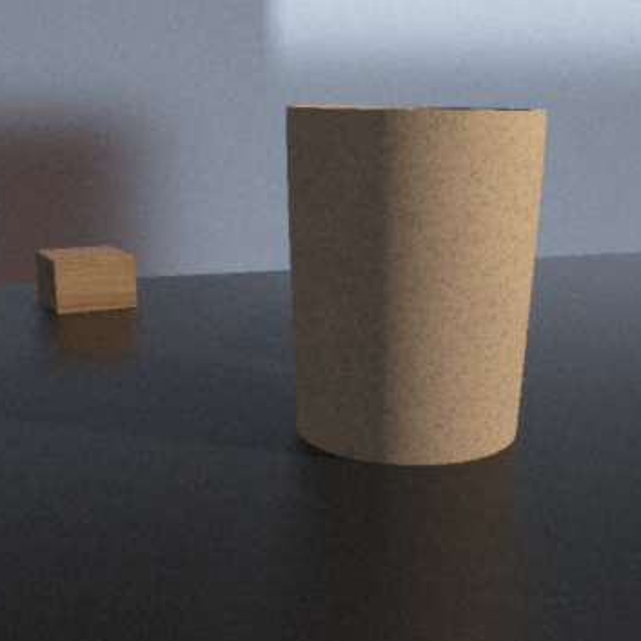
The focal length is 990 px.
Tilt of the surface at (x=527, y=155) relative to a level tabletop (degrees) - 89 degrees
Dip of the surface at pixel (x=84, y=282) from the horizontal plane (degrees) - 90 degrees
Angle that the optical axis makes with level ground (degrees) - 13 degrees
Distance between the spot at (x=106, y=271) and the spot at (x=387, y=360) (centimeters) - 24.8 cm
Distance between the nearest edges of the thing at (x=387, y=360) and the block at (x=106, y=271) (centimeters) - 18.4 cm
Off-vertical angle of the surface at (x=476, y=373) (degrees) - 2 degrees
